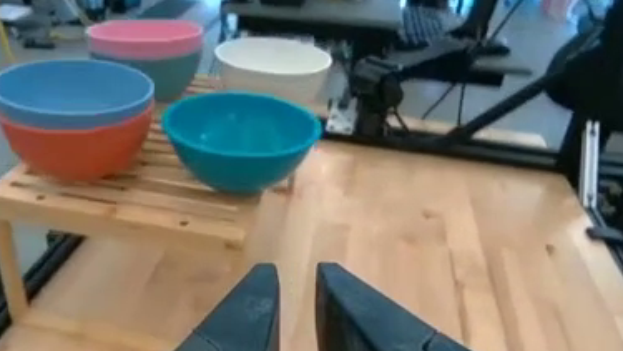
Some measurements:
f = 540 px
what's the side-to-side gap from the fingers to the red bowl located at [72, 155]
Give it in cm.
Left by 17.0 cm
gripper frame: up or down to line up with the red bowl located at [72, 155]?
Down
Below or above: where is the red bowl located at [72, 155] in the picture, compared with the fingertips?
Above
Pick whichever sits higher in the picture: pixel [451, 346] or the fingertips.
The fingertips
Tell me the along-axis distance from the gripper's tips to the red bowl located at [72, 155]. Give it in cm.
~35.9 cm
